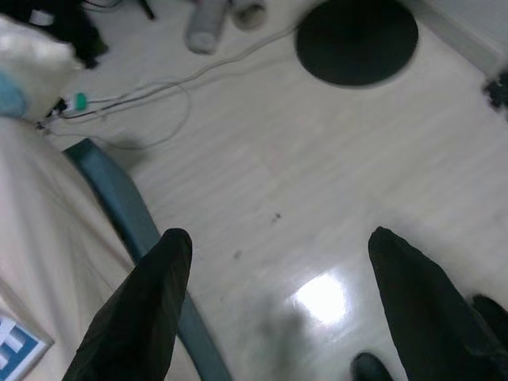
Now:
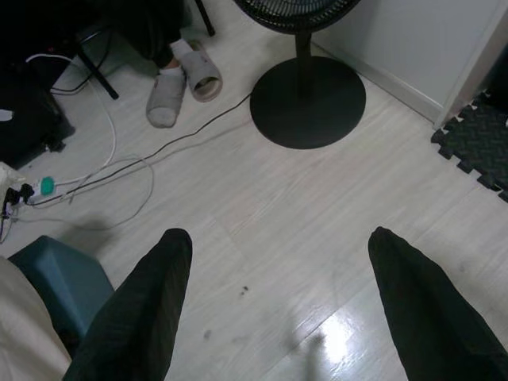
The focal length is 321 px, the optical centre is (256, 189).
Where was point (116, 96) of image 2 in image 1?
[154, 17]
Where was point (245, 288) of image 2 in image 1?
[278, 215]
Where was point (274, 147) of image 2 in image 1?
[316, 83]
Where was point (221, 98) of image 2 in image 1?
[265, 29]
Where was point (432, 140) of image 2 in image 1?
[484, 91]
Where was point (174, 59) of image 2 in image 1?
out of view
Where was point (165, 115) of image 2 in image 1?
[205, 40]
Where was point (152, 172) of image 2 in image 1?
[189, 97]
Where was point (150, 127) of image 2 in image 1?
[188, 52]
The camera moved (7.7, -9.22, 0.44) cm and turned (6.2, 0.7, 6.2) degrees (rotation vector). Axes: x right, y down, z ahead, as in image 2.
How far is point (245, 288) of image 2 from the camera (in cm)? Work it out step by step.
Same point in image 1: (278, 215)
Lens distortion: small
Corrected for the turn = (278, 215) rotated by (-6.2, -0.7, -6.2) degrees = (279, 248)
Parallax in y = 248 - 288 = -40 px
Pixels from centre = 248 - 189 = 59 px
Depth = (focal length * move down - pixels from centre * move ahead) / parallax = (321 * (-9.22) - 59 * 0.44) / (-40) = (-2959.62 - 25.96) / (-40) = -2985.58 / (-40) = 74.6 cm
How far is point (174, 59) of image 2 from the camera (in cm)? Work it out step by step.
Same point in image 1: out of view, so can't triangulate
Depth by eye ≈ 99.2 cm
